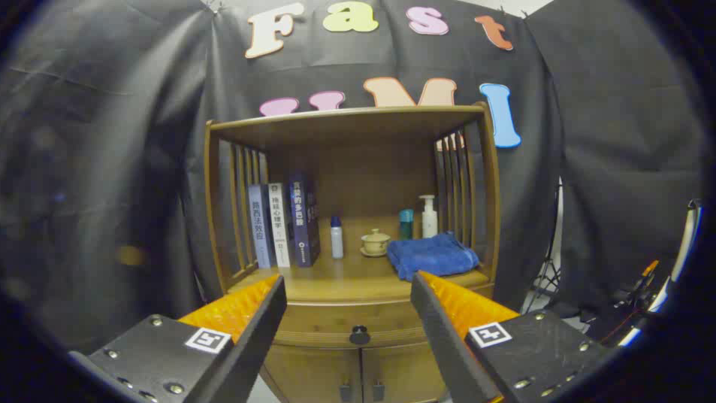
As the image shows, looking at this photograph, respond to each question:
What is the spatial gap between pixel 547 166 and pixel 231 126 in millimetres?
1731

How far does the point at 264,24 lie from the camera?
46.61 inches

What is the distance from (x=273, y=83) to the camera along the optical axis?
1206 mm

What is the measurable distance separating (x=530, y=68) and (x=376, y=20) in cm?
122.1

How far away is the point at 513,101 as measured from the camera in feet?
4.141

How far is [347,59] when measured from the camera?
1222 mm

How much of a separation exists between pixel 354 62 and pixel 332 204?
0.987m

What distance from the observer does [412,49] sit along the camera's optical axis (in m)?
1.241

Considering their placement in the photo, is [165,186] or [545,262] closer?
[165,186]

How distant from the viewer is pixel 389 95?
1.208 metres

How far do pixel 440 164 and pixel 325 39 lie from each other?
3.805 feet

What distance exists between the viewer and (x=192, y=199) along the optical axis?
40.44 inches

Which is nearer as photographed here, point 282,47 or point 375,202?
point 375,202

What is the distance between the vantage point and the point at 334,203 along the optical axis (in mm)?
952

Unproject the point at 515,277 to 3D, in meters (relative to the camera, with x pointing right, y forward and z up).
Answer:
(1.021, 1.293, -0.581)

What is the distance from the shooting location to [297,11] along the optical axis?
46.65 inches

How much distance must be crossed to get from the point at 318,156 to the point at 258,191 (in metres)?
0.303

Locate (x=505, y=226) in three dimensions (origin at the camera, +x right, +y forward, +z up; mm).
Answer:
(871, 1272, -186)

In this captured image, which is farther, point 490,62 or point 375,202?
point 490,62

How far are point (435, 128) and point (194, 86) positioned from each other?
131.7 centimetres

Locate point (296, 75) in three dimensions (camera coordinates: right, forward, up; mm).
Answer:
(-351, 1210, 824)
